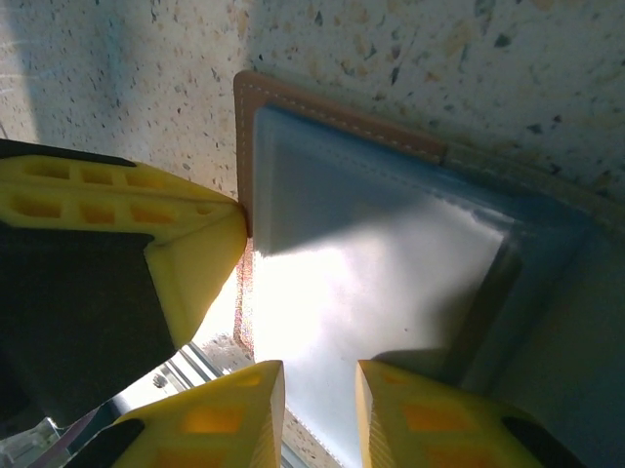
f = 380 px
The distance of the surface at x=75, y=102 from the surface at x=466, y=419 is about 21.0 cm.
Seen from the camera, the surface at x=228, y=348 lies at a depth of 17.6 cm.
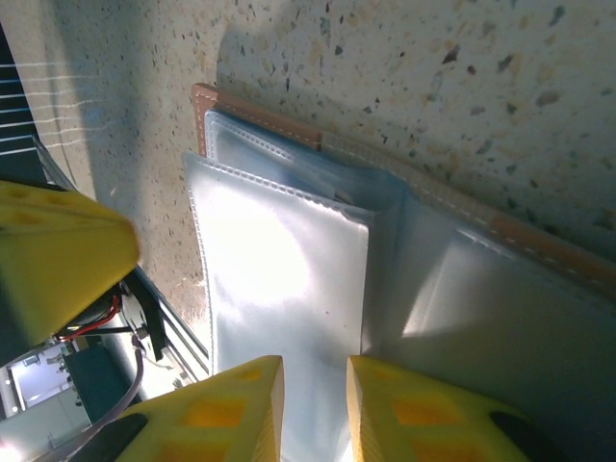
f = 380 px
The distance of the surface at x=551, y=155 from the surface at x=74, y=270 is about 12.2 cm.
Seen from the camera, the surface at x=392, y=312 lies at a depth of 8.2 cm.
